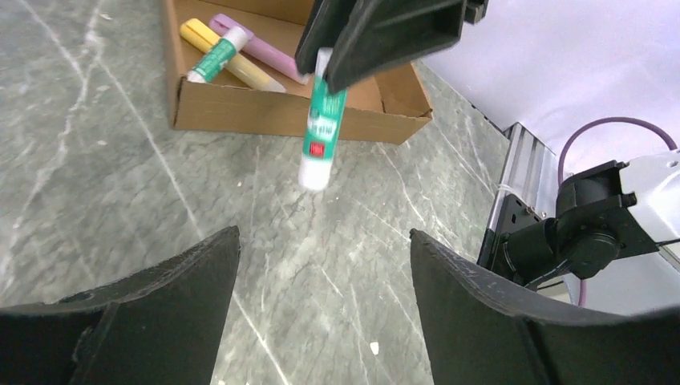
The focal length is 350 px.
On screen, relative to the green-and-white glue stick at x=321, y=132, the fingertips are lower.
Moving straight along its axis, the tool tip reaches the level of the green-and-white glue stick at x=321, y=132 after 2.6 inches.
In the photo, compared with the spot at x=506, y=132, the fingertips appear lower.
